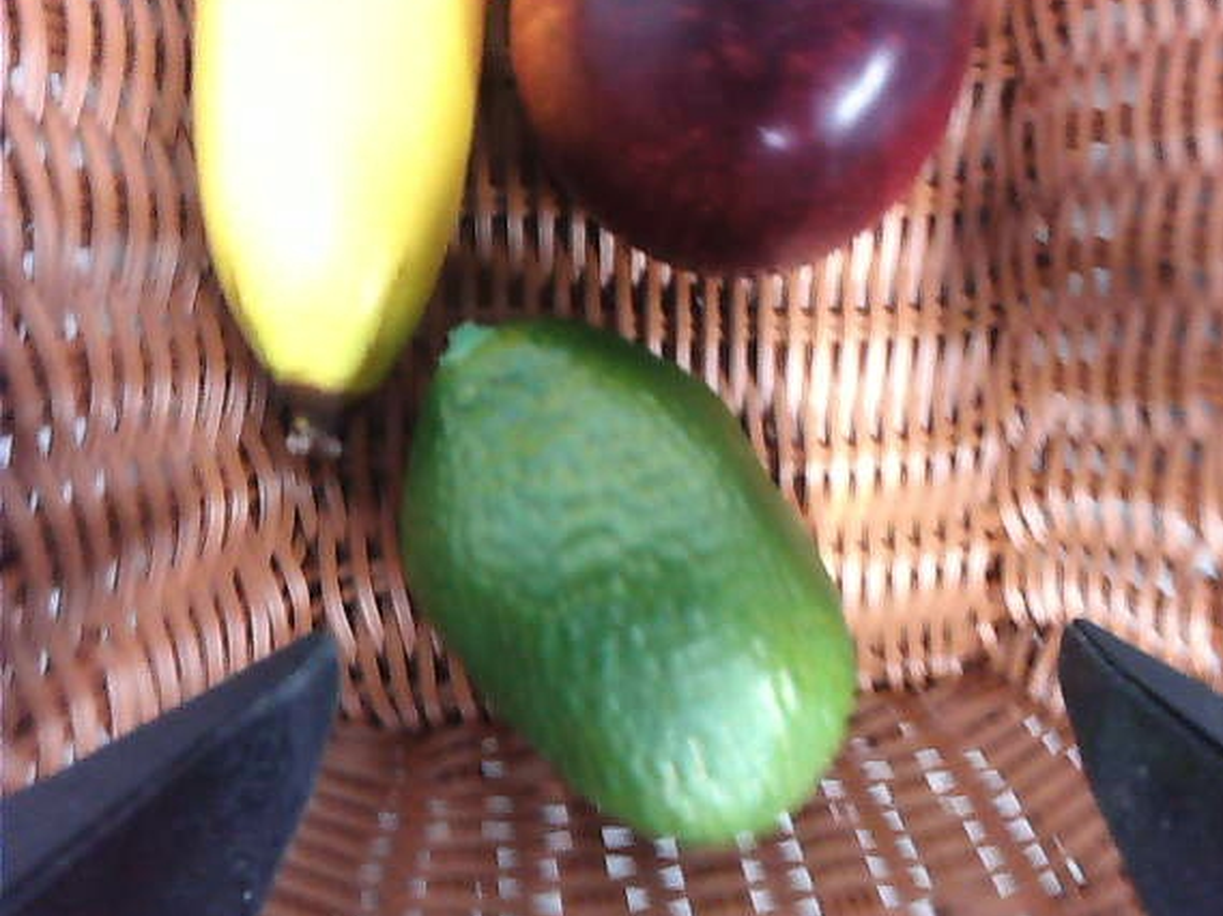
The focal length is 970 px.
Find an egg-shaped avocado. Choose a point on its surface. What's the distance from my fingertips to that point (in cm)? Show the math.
Where the fingertips would meet: at (711, 652), depth ≈ 12.3 cm
Egg-shaped avocado: at (624, 579), depth ≈ 12.9 cm
Ahead = object depth - fingertip depth = 12.9 - 12.3 = 0.6 cm
Right of the fingertips ≈ -1.2 cm
Down from the fingertips ≈ -0.8 cm
Distance = sqrt(ahead^2 + right^2 + down^2) = sqrt(0.6^2 + (-1.2)^2 + (-0.8)^2) = 1.6 cm
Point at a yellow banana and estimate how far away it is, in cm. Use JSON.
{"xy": [336, 117], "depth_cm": 13.4}
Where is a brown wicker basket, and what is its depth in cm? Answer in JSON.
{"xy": [1118, 332], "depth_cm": 16.7}
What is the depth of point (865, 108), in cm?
12.4
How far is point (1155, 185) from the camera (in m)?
0.159
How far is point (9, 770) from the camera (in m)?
0.121
